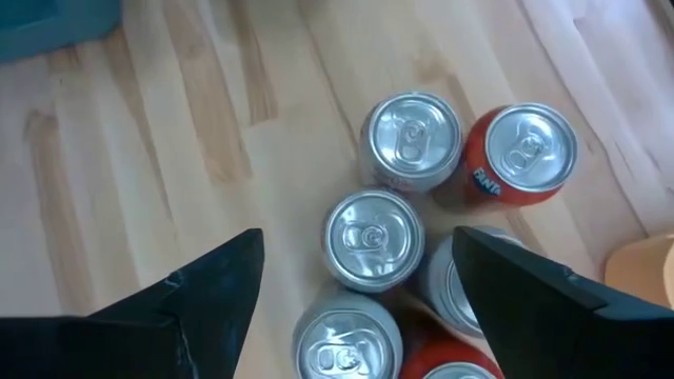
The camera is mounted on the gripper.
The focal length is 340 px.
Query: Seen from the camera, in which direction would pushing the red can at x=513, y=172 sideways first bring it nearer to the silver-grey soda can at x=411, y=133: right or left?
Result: left
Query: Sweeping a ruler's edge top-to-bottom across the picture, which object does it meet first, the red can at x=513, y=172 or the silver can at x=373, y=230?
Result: the red can
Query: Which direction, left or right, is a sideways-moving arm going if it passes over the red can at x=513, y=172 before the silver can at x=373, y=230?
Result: left
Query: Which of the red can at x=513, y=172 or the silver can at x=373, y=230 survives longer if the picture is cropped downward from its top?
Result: the silver can
